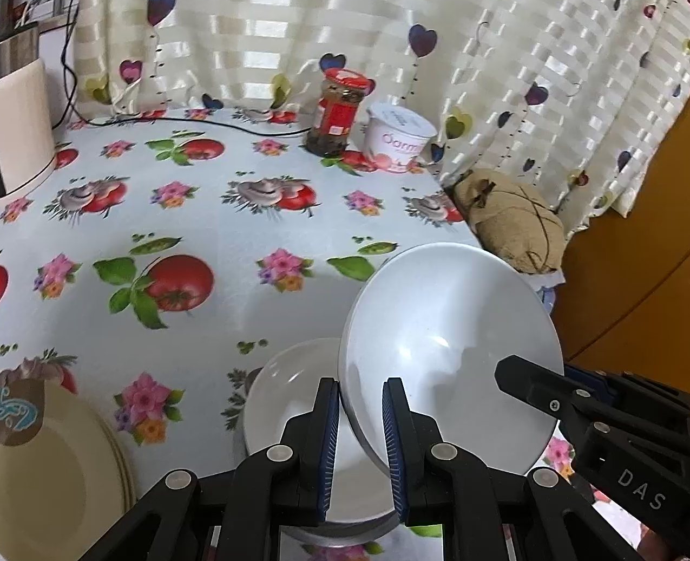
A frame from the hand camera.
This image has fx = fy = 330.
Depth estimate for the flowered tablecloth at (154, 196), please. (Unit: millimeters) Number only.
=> 342
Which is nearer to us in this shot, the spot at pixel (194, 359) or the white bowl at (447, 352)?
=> white bowl at (447, 352)
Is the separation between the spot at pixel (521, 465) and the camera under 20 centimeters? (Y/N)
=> Y
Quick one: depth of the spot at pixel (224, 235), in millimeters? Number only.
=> 331
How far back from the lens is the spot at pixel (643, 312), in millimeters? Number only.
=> 643
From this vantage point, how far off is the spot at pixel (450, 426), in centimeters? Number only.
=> 15.4
